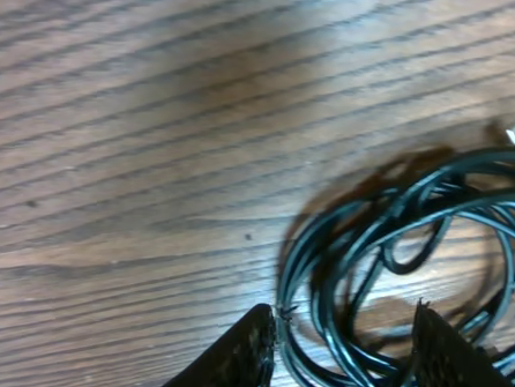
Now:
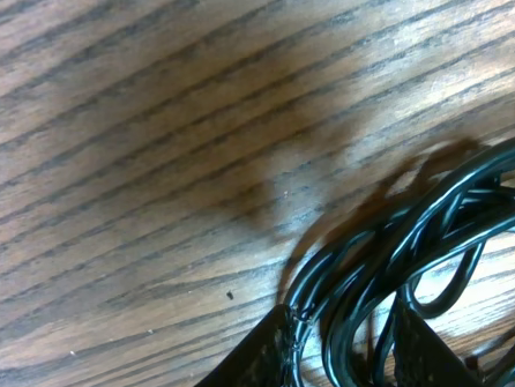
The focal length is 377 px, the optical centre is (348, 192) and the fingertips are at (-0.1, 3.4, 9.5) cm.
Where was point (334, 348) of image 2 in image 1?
[322, 295]
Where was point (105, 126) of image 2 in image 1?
[190, 89]
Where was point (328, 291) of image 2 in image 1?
[326, 245]
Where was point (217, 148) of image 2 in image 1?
[266, 119]
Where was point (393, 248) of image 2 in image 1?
[382, 213]
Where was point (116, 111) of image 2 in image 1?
[200, 79]
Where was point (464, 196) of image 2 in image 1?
[439, 184]
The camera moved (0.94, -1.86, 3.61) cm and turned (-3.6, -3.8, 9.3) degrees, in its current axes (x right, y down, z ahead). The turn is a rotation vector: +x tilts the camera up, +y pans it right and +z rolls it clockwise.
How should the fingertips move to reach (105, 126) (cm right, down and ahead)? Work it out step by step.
In image 1: (190, 89)
Lens distortion: small
Without the rotation = (190, 89) rotated by (3.6, 3.8, -9.3) degrees = (200, 91)
Parallax in x = 200 − 105 = 95 px
Pixels from centre = 200 − 348 = -148 px
Depth = (focal length × move right − pixels from centre × move ahead) / parallax = (377 × 0.94 − (-148) × 3.61) / 95 = (354.38 − (-534.28)) / 95 = 888.66 / 95 = 9.4 cm
Right of the camera = (x − centre x) × depth / focal length = (105 − 348) × 9.4 / 377 = -6.1 cm
Down from the camera = (y − centre y) × depth / focal length = (126 − 192) × 9.4 / 377 = -1.6 cm
From the fingertips = (right, down, depth) − fingertips = (-6.1, -1.6, 9.4) − (-0.1, 3.4, 9.5) = (-6.0, -5.0, -0.1) cm
Would closing now pinch that exact spot? no
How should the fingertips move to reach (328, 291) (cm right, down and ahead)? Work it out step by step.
In image 1: (326, 245)
Lens distortion: small
Without the rotation = (326, 245) rotated by (3.6, 3.8, -9.3) degrees = (358, 222)
Parallax in y = 222 − 291 = -69 px
Pixels from centre = 222 − 192 = 30 px
Depth = (focal length × move down − pixels from centre × move ahead) / parallax = (377 × (-1.86) − 30 × 3.61) / (-69) = (-701.22 − 108.3) / (-69) = -809.52 / (-69) = 11.7 cm
Right of the camera = (x − centre x) × depth / focal length = (328 − 348) × 11.7 / 377 = -0.6 cm
Down from the camera = (y − centre y) × depth / focal length = (291 − 192) × 11.7 / 377 = 3.1 cm
From the fingertips = (right, down, depth) − fingertips = (-0.6, 3.1, 11.7) − (-0.1, 3.4, 9.5) = (-0.5, -0.3, 2.2) cm
Would closing now pinch that exact spot? no
